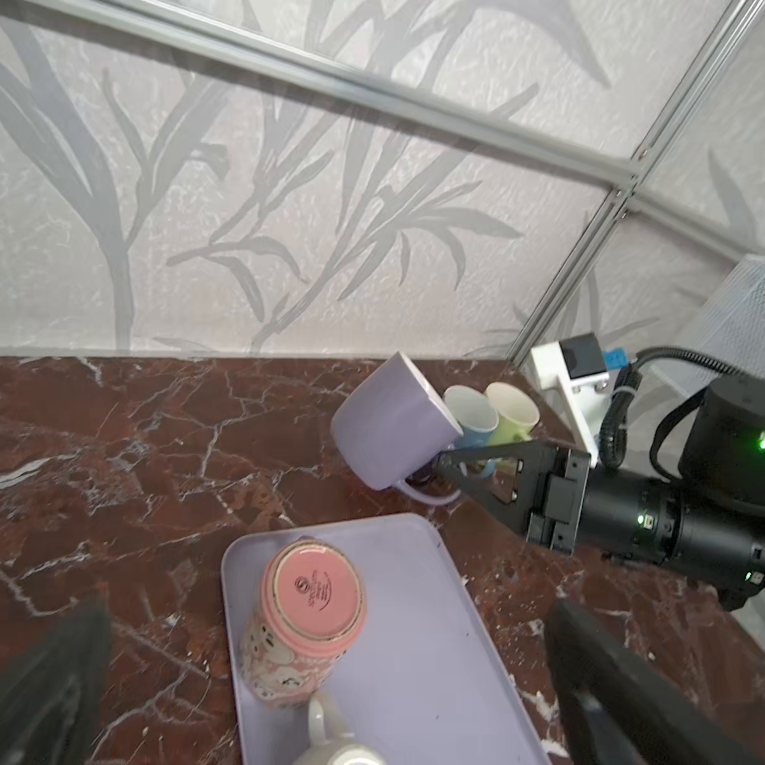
In the camera image, is the tray at column 429, row 702 up or down from the lilac mug at column 395, row 426?
down
Vertical direction only, in the image: which way is the lilac mug at column 395, row 426 from the pink mug at column 306, row 623, up or down?
up
In this photo, with respect to the pink mug at column 306, row 623, does the tray at column 429, row 702 appear left or right?
right
